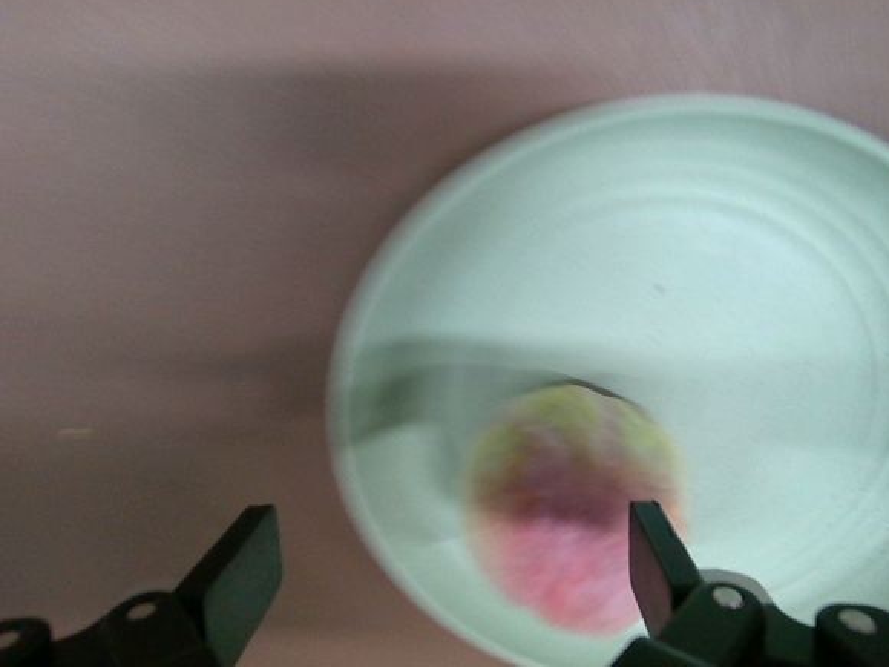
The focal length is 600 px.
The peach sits 4.5 centimeters from the gripper's fingertips.
